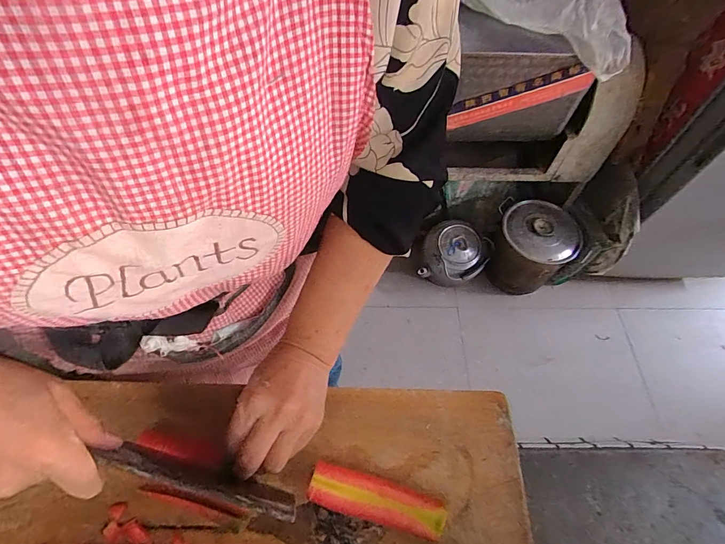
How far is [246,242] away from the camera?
22.2cm

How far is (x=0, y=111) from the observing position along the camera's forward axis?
0.405ft

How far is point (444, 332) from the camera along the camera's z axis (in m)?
1.37

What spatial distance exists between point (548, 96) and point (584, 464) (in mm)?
930

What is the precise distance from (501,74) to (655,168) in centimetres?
61.7

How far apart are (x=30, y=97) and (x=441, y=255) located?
1274 millimetres

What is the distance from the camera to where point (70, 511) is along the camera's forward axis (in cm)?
35.6

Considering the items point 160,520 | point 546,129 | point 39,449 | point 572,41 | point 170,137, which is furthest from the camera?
point 546,129

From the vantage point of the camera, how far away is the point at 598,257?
130.9 cm

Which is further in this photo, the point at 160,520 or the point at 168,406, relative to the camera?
the point at 168,406

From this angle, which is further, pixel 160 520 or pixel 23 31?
pixel 160 520

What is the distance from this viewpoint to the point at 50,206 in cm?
15.0

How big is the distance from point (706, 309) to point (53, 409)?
221.2 cm

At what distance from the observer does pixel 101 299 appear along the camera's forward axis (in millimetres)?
200

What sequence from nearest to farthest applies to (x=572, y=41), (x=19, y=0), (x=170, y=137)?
1. (x=19, y=0)
2. (x=170, y=137)
3. (x=572, y=41)

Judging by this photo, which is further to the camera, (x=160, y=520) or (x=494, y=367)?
(x=494, y=367)

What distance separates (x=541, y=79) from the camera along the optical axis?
0.94 meters

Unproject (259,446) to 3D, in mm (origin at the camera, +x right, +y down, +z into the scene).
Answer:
(-85, 144, 313)

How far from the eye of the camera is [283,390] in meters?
0.33

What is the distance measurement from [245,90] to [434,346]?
128.5cm

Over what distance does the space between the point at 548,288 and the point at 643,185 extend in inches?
19.15

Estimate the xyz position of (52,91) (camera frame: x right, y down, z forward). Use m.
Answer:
(-0.100, -0.058, 0.122)

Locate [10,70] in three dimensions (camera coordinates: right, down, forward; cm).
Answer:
(-10.7, -6.1, 11.5)
